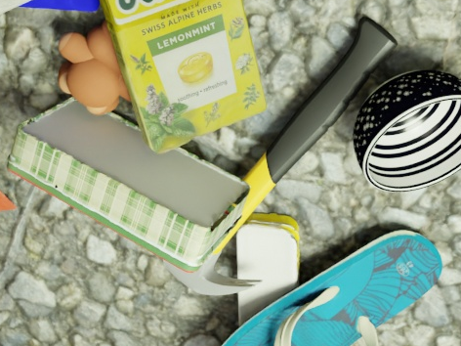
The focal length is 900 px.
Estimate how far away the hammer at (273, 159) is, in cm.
84.2
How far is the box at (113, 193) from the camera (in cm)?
82.2
